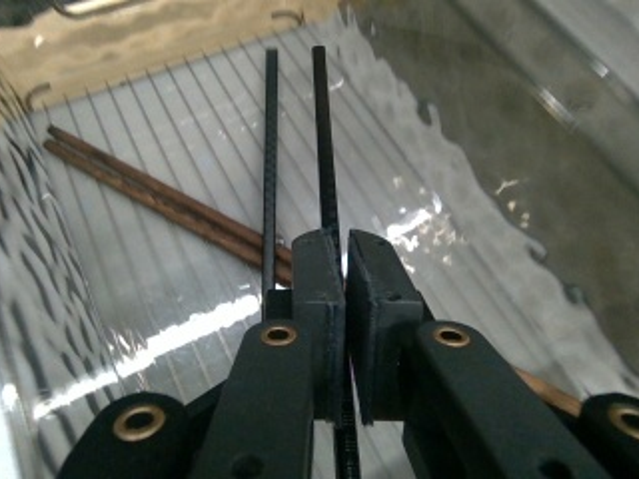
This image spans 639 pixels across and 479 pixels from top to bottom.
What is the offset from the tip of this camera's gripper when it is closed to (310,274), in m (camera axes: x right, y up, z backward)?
(-0.006, 0.000, 0.025)

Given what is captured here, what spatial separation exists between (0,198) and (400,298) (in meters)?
0.12

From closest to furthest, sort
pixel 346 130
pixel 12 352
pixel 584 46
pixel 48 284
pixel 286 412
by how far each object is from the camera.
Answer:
pixel 286 412, pixel 12 352, pixel 48 284, pixel 346 130, pixel 584 46

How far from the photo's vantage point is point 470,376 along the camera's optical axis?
63mm

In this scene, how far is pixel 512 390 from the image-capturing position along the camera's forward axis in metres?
0.06

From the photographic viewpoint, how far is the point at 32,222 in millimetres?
144

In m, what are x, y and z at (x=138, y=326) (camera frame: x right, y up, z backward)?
(-0.069, -0.033, -0.163)

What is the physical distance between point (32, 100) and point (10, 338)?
0.15 m

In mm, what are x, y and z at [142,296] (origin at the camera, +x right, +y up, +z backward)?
(-70, -22, -168)

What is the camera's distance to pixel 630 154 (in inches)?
5.34

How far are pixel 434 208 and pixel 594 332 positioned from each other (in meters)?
0.08

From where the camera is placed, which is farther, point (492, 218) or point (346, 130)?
point (346, 130)

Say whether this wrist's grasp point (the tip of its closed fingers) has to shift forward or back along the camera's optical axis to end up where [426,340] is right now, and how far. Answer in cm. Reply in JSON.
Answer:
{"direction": "back", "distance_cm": 4.2}

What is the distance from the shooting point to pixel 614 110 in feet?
0.44

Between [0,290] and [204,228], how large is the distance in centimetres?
8.6

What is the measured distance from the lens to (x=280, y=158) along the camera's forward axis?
20.0 centimetres

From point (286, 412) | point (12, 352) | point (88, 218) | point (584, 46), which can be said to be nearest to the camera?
point (286, 412)

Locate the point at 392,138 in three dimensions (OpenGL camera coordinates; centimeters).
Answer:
(3.4, 4.8, -20.7)

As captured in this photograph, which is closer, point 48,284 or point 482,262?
point 48,284

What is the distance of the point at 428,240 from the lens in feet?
0.62

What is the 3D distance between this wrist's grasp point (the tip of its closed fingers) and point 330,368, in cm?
3.8

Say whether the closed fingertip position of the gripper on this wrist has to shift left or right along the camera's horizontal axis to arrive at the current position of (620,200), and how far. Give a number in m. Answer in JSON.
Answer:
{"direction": "right", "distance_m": 0.079}

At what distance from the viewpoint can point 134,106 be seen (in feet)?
0.68

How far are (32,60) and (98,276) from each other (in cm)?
11.0

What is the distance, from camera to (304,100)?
0.22 m

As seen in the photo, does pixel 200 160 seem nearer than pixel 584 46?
Yes

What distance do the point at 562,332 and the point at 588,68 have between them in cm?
10.0
